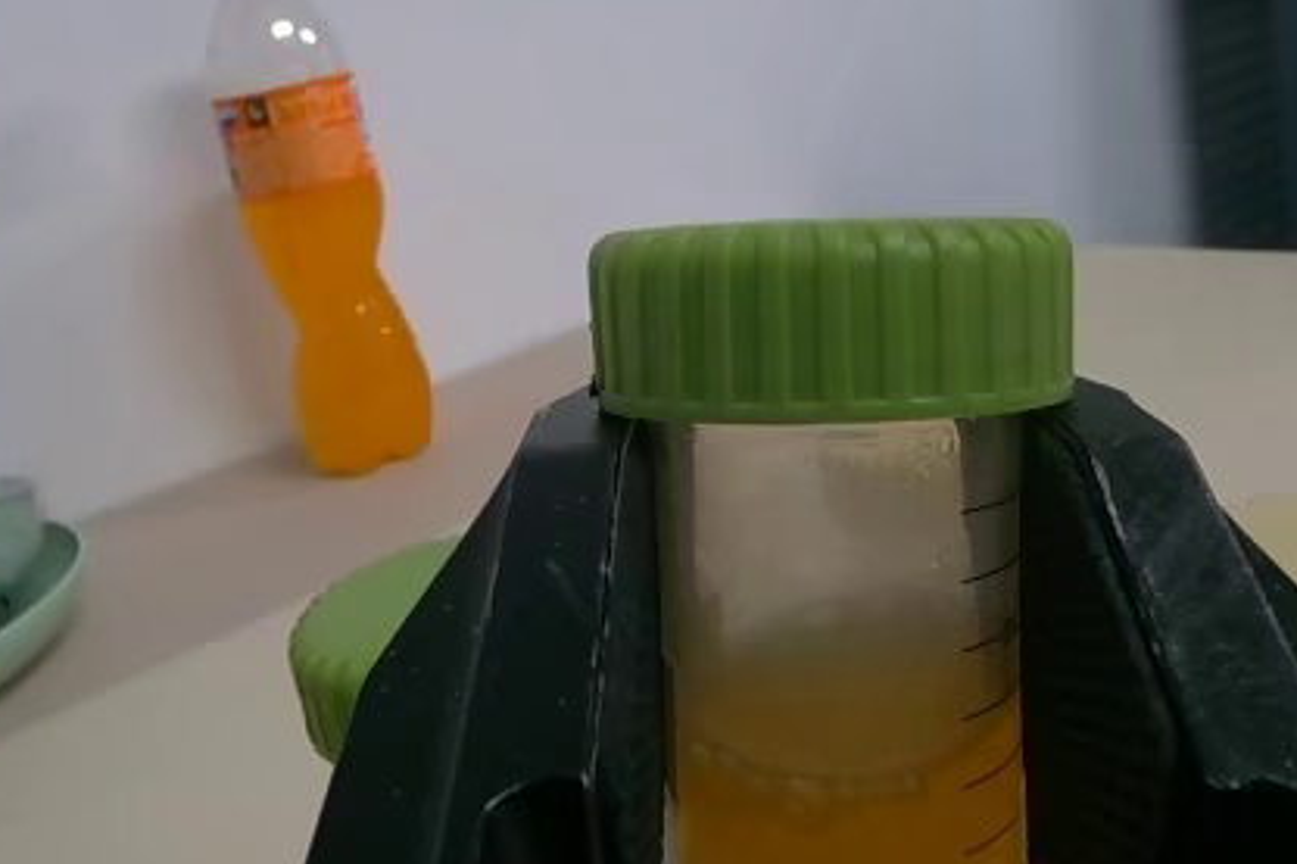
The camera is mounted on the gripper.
Operator: Jaw opening for the dark green ribbed cap located at (834, 319)? Use a full sentence.
Robot: Side to side, the width of the dark green ribbed cap located at (834, 319) is about 1.2 cm.
Operator: What's the biggest dimension of the dark green ribbed cap located at (834, 319)? Use a full sentence.
Robot: The overall length of the dark green ribbed cap located at (834, 319) works out to 3.2 cm.
